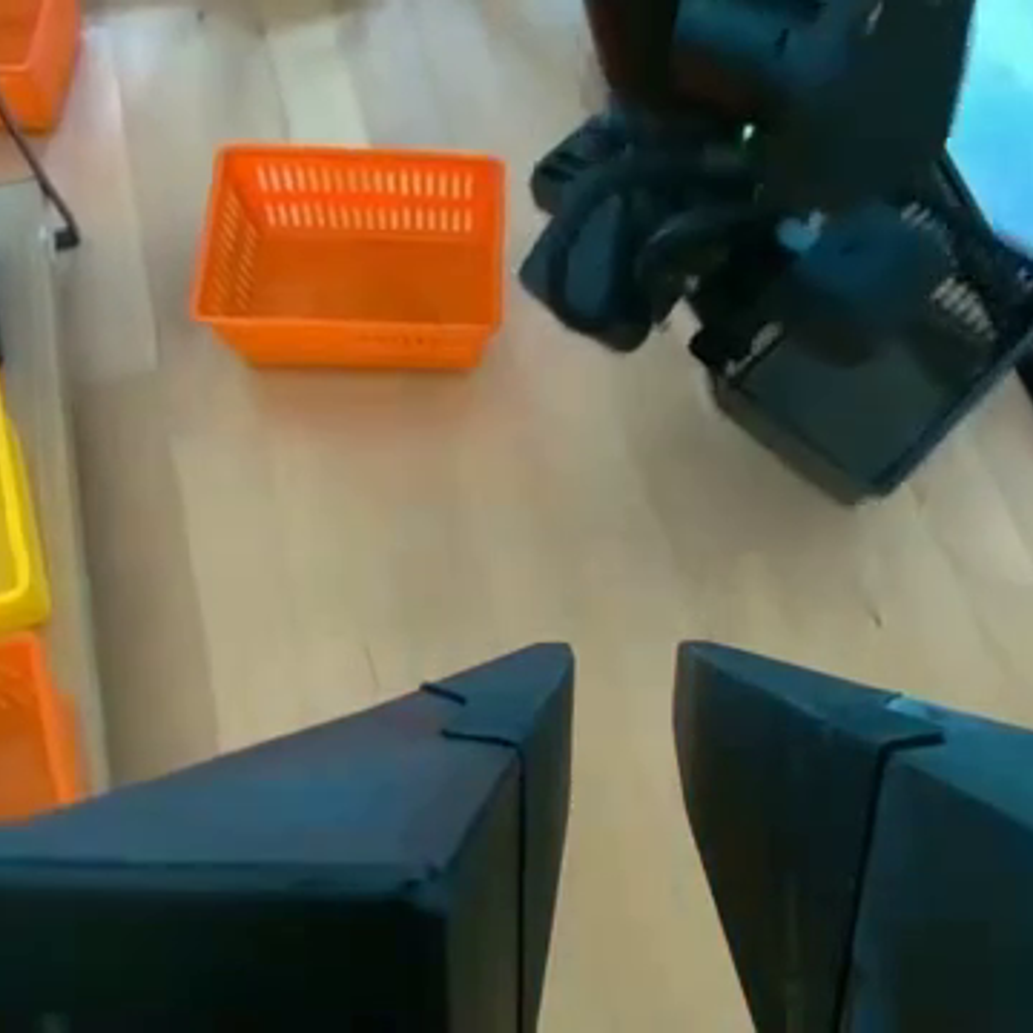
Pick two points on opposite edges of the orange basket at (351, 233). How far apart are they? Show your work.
Real size ≈ 12.2 cm
Edge pixels: (344, 366), (352, 151)
Size in pixels = sqrt((352 - 344)^2 + (366 - 151)^2) = 215 px
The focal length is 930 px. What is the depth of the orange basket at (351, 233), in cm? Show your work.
Depth = focal length * real size / size in pixels = 930 * 12.2 / 215 = 52.8 cm
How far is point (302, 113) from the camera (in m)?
0.59
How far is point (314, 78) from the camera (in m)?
0.60
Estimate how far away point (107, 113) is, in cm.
57.8
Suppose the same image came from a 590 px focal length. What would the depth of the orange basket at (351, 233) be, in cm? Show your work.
Depth = focal length * real size / size in pixels = 590 * 12.2 / 215 = 33.5 cm
